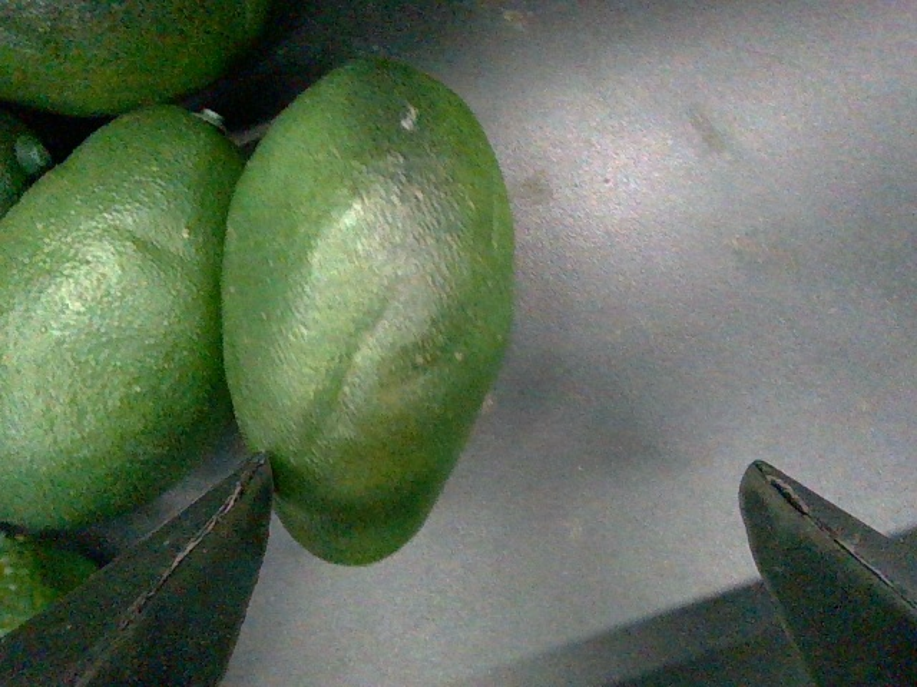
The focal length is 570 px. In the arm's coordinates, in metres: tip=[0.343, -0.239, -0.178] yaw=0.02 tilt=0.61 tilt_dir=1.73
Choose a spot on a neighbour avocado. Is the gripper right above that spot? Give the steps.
Neighbour avocado: pixel (101, 317)
Where the gripper would land: (506, 450)
Gap right in the image ≈ -0.070 m
Gap up in the image ≈ 0.027 m
Image right, in the arm's axes = (cos(yaw), sin(yaw)) = (cos(0.02), sin(0.02)) = (1.000, 0.020)
Image up, in the arm's axes = (-sin(yaw), cos(yaw)) = (-0.020, 1.000)
Move = gap right · image right + gap up · image up = -0.070 · (1.000, 0.020) + 0.027 · (-0.020, 1.000) = (-0.071, 0.026) m
New position = tip + move = (0.343, -0.239) + (-0.071, 0.026) = (0.272, -0.213) m
Length of the move = √((-0.071)² + 0.026²) = 0.076 m
Lined up (within 0.02 m)? 0.076 ≥ 0.02, so no
